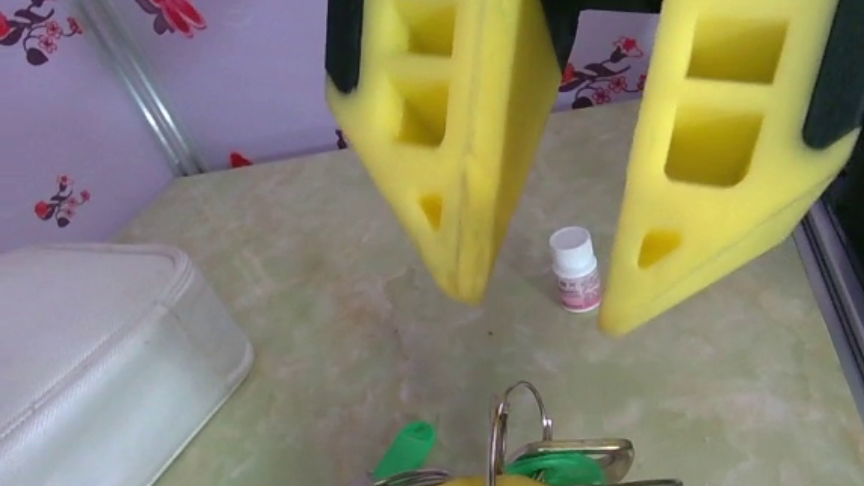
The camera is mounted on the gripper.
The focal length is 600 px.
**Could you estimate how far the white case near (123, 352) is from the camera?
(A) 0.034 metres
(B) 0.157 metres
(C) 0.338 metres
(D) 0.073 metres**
(C) 0.338 metres

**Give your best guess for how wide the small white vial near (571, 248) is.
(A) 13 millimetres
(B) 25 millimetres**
(B) 25 millimetres

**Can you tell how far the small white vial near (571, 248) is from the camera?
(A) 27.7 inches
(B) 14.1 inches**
(B) 14.1 inches

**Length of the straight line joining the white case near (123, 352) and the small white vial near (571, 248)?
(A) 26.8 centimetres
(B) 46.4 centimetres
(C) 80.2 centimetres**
(A) 26.8 centimetres

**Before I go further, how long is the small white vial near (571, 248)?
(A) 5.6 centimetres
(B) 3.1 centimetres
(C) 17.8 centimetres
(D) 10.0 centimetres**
(A) 5.6 centimetres

